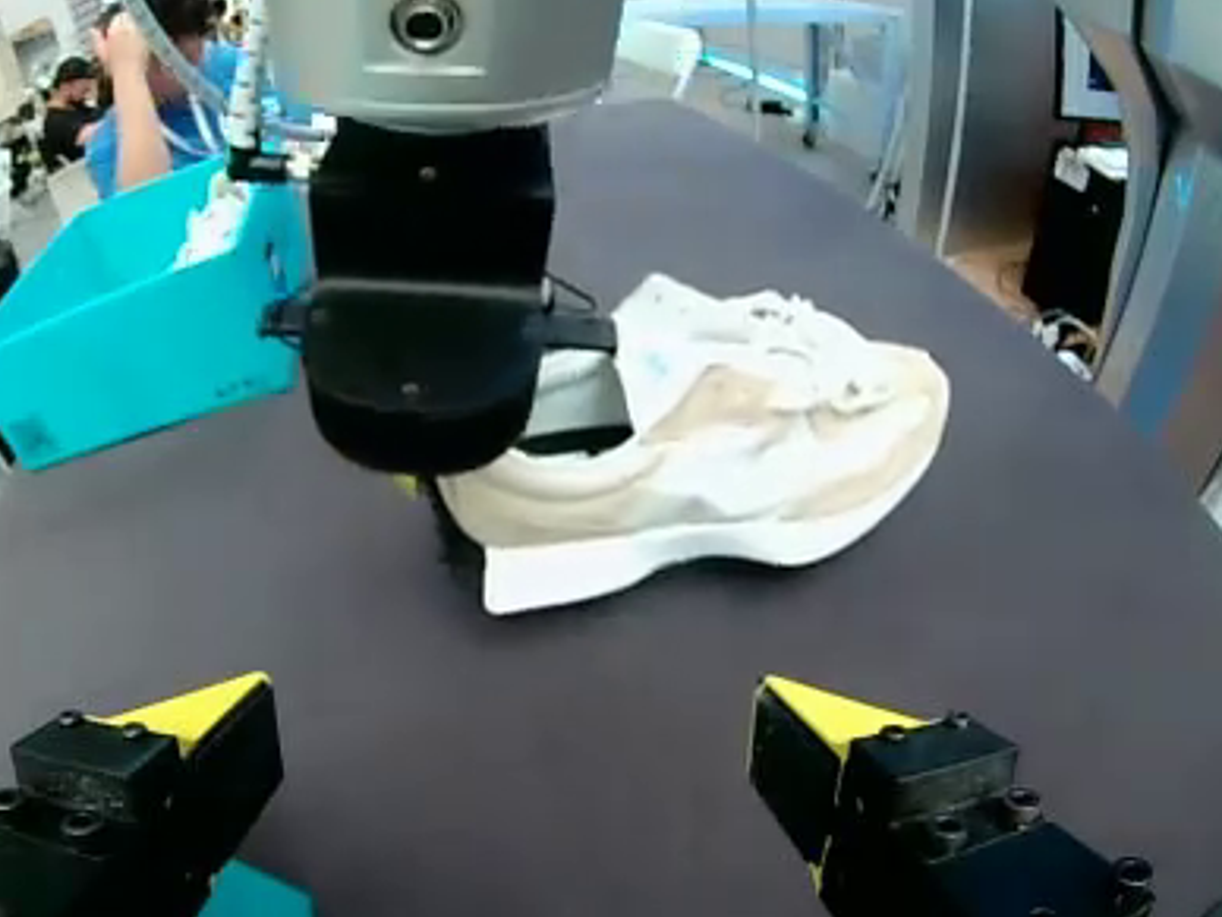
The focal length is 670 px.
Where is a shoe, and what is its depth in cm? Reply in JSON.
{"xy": [782, 426], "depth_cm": 28.4}
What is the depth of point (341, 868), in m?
0.261
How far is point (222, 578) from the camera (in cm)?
40.7
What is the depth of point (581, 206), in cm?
74.8
